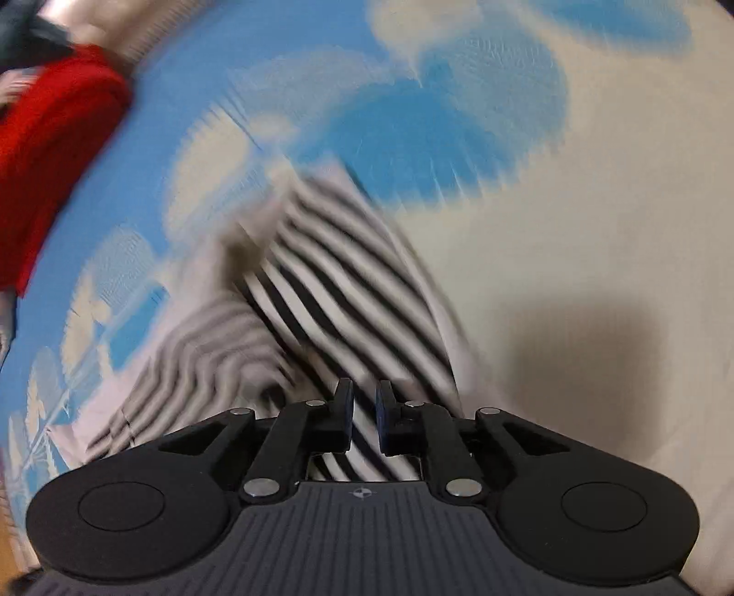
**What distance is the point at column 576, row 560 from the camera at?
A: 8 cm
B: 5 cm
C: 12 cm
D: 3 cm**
D

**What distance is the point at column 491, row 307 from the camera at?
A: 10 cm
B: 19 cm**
B

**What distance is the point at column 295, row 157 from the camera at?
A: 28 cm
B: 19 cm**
A

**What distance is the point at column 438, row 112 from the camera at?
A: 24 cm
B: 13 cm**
A

